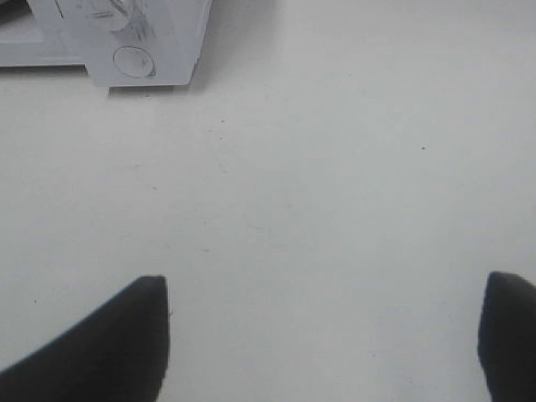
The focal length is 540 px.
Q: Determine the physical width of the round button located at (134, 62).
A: ~1.4 in
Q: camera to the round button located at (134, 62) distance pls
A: ~19.8 in
